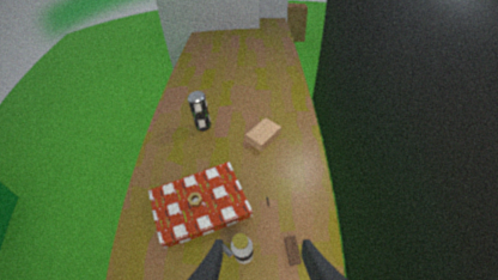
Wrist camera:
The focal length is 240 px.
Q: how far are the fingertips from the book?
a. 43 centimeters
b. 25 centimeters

a

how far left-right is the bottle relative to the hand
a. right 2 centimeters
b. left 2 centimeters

b

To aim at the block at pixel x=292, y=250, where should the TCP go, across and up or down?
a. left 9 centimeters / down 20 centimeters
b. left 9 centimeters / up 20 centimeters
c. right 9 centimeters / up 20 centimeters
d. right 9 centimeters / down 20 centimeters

d

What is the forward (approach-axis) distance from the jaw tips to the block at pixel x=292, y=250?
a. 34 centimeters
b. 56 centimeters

a

